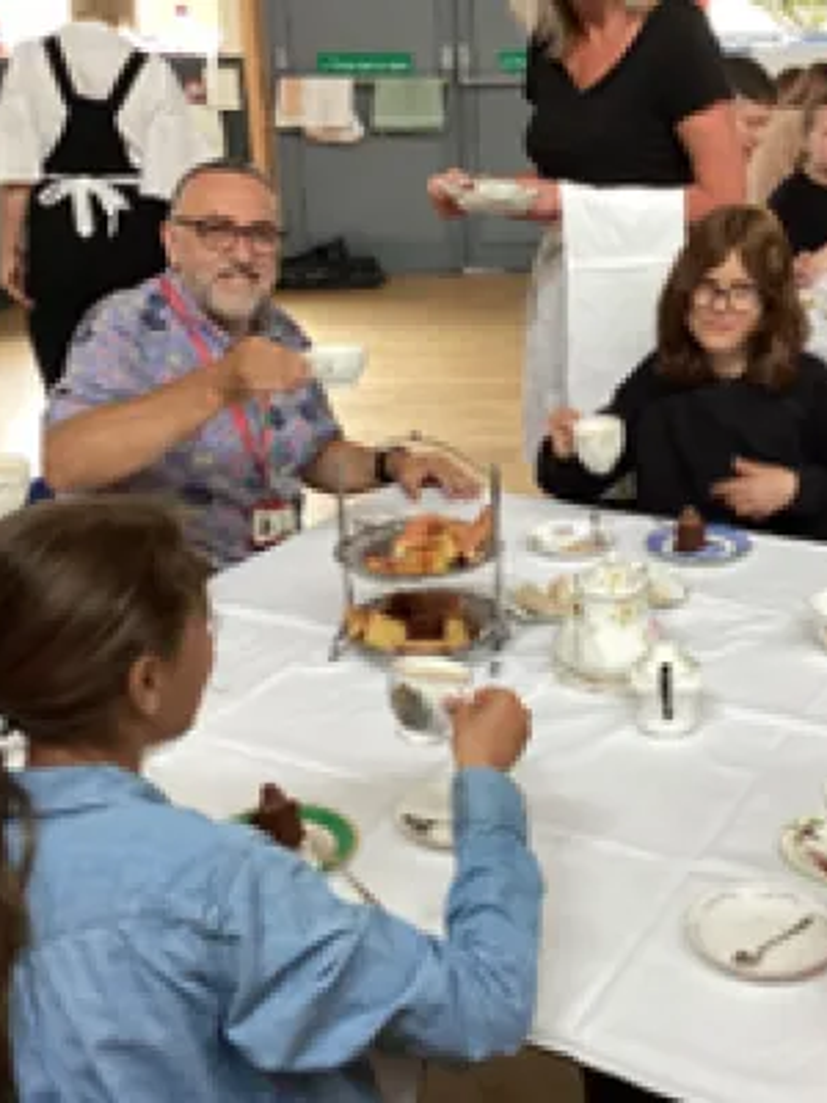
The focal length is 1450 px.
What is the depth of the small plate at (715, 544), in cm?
224.8
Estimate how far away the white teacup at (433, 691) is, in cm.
164.6
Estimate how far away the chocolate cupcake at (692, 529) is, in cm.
222.7
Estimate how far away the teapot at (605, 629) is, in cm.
179.6
